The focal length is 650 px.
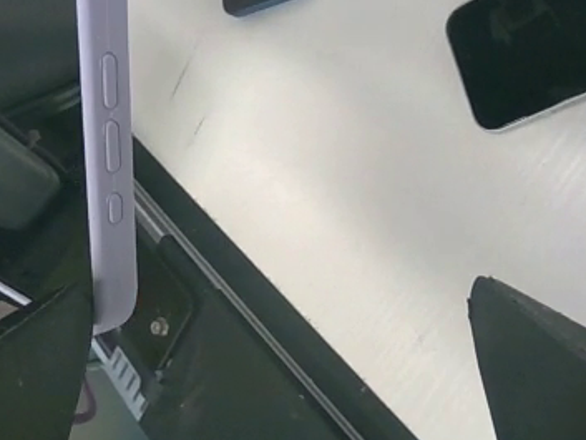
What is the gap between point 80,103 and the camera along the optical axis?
0.432 feet

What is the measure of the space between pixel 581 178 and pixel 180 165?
0.28 meters

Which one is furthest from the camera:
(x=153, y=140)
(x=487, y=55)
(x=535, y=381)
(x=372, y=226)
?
(x=153, y=140)

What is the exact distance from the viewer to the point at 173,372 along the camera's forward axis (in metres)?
0.47

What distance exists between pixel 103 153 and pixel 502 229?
0.785 feet

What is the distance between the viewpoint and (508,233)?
32.3 centimetres

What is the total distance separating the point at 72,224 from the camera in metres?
0.15

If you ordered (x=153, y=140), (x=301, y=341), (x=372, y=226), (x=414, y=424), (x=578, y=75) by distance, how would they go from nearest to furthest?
(x=578, y=75)
(x=414, y=424)
(x=372, y=226)
(x=301, y=341)
(x=153, y=140)

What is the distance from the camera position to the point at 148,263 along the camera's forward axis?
485 millimetres

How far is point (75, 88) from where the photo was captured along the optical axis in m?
0.13

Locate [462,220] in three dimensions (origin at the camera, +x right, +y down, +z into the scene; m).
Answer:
(0.088, 0.000, 0.338)

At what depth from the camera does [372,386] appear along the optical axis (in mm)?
367

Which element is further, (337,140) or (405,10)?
(337,140)

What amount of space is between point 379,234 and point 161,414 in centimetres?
22.2

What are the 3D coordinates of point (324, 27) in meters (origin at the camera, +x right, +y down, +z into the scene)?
(0.019, -0.119, 0.401)

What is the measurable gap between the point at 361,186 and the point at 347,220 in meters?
0.02

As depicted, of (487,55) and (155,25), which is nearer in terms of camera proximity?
(487,55)

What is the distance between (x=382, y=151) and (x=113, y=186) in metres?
0.25

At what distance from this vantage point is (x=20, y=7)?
141 millimetres

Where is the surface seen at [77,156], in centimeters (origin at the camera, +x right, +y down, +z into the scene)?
(-4.6, -1.4, 13.8)

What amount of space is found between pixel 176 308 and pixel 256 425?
4.03 inches

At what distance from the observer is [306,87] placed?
16.06 inches

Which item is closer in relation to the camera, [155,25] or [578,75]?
[578,75]
